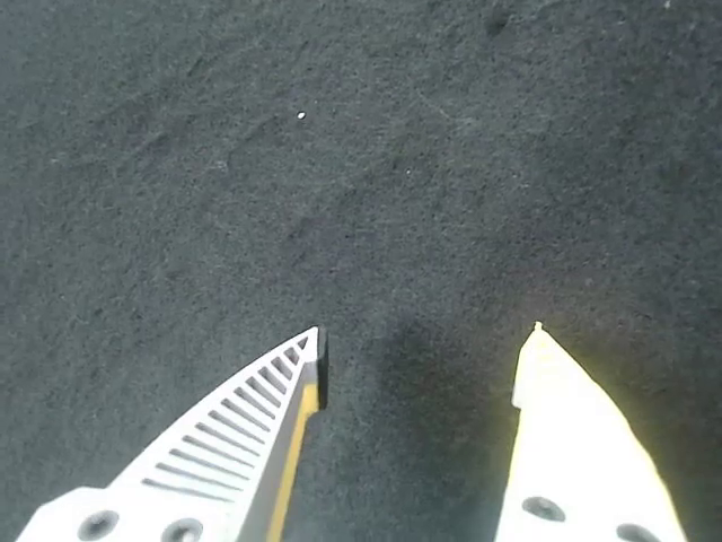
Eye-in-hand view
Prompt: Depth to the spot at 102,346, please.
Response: Roughly 16.7 cm from the viewpoint.

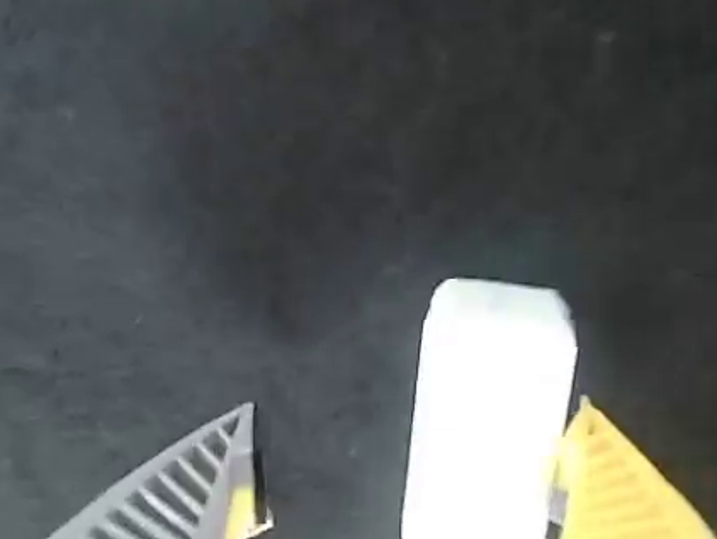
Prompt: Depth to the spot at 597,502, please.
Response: Roughly 10.3 cm from the viewpoint.

